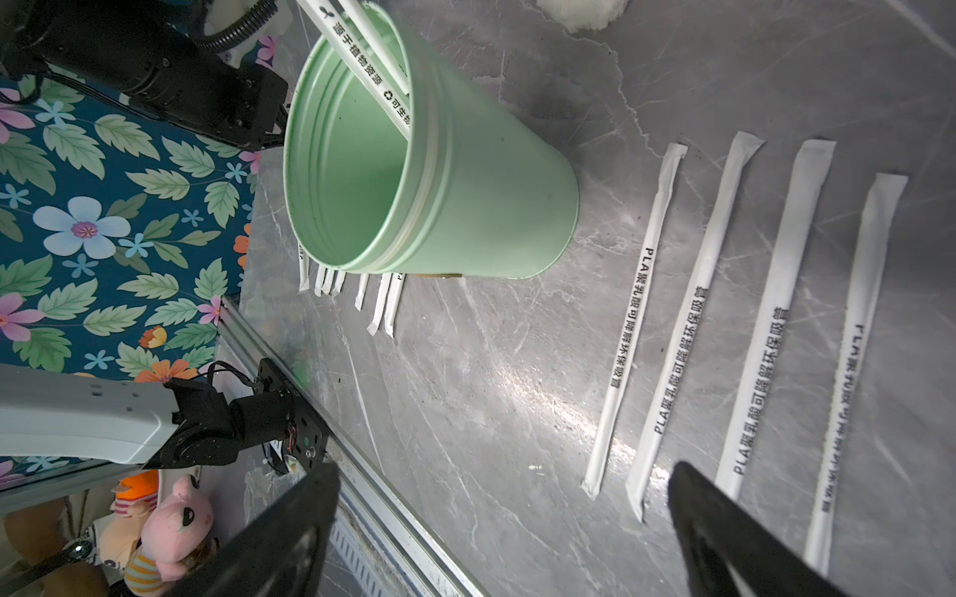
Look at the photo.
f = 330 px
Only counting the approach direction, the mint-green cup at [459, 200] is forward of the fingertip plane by 8.7 centimetres.
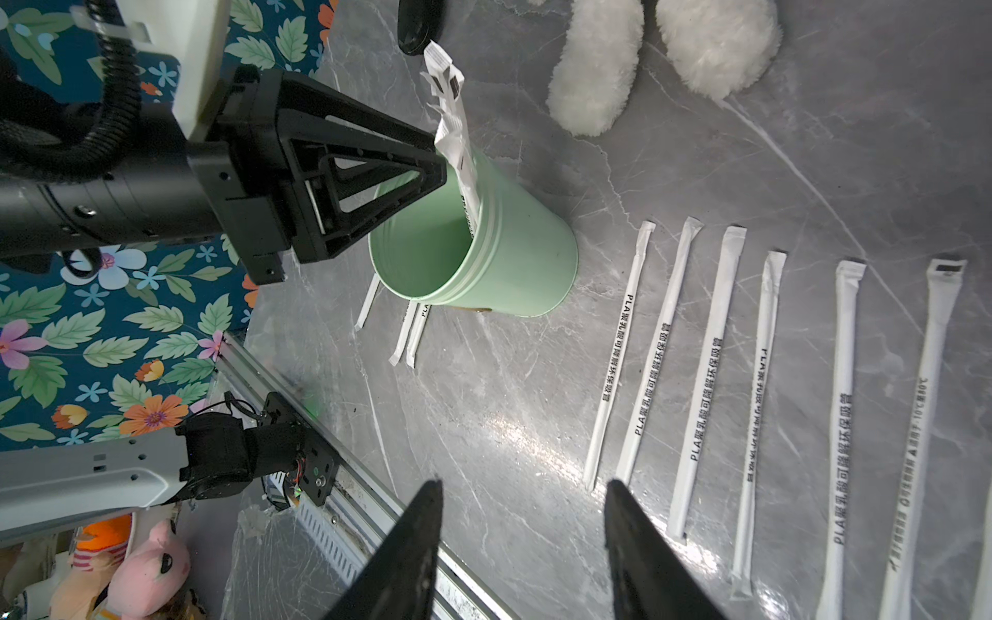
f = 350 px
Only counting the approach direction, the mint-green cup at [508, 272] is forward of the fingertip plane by 16.4 centimetres.
